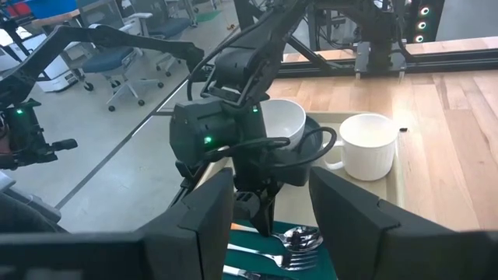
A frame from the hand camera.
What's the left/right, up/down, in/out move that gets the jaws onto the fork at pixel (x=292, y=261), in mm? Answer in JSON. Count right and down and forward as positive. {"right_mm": 51, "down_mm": 229, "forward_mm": 171}
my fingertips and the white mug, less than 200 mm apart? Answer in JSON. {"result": false}
